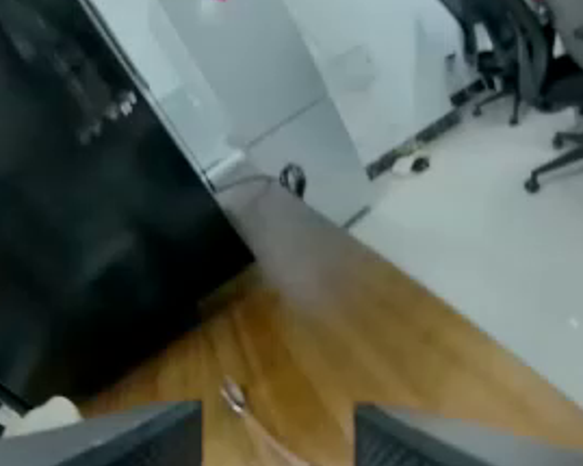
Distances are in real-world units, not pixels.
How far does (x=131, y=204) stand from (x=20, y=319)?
174mm

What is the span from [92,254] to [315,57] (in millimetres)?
1805

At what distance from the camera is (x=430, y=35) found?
189.4cm

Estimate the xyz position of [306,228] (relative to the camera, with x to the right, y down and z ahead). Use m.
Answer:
(0.018, -0.005, 0.393)

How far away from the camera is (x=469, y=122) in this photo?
203.8cm

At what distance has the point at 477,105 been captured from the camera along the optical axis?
202.8 centimetres

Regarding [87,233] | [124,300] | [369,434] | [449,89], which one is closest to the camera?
[369,434]

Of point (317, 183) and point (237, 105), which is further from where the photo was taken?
point (317, 183)

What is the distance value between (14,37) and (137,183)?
0.166 meters

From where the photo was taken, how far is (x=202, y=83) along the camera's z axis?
1.358m

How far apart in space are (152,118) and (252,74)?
1.261 metres

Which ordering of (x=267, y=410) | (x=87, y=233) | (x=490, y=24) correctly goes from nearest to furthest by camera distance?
(x=267, y=410) → (x=87, y=233) → (x=490, y=24)

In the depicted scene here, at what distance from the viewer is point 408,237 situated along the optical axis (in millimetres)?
1456

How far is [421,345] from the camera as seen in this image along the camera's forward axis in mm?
194

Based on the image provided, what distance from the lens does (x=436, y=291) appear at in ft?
3.711

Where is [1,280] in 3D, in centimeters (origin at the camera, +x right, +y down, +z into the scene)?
(-28.1, 4.3, 24.7)

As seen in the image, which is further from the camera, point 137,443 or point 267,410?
point 267,410

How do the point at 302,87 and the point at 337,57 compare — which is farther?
the point at 337,57

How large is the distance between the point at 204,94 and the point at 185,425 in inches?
62.03

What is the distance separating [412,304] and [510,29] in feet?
6.665

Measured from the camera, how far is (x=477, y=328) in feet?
0.594

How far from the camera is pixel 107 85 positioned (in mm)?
235

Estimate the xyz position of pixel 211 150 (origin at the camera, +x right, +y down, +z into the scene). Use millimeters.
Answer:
(-246, -257, 979)
